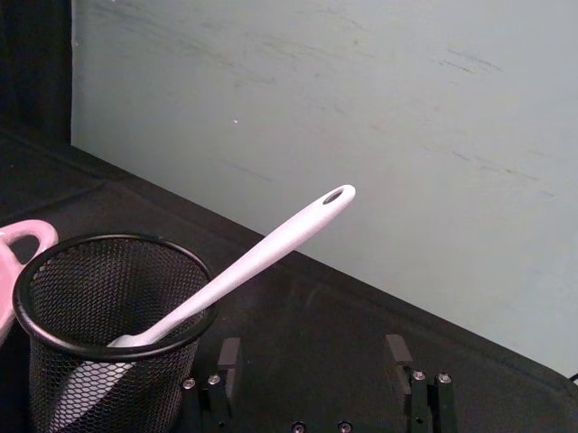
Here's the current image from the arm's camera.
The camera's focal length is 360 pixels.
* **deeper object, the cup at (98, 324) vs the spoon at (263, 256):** The cup.
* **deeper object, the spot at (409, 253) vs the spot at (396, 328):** The spot at (409, 253).
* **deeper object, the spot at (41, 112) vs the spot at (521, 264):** The spot at (41, 112).
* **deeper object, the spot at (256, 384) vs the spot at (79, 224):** The spot at (79, 224).
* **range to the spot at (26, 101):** 78.5 centimeters.
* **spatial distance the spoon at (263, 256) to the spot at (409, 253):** 62.4 centimeters.
